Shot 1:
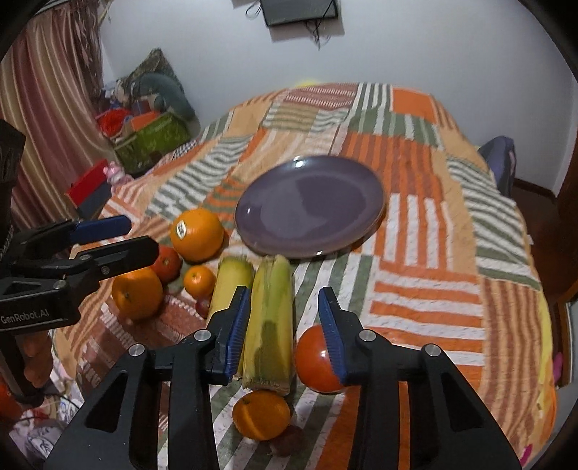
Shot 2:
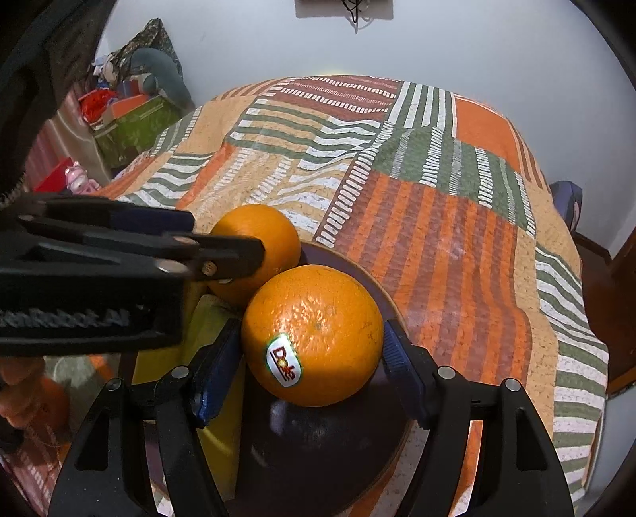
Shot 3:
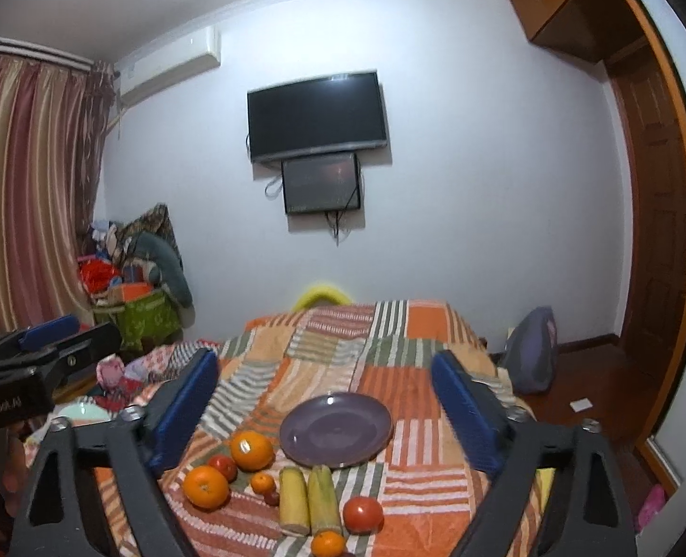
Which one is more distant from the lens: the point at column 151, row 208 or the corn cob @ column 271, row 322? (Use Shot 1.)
the point at column 151, row 208
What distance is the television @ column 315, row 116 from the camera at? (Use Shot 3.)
1344 mm
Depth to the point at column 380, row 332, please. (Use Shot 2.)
103 mm
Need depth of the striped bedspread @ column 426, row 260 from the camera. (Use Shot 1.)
192 mm
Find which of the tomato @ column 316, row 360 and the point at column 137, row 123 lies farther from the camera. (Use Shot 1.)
the point at column 137, row 123
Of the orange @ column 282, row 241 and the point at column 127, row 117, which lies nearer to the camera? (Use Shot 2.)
the orange @ column 282, row 241
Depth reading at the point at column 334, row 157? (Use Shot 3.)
1379 mm
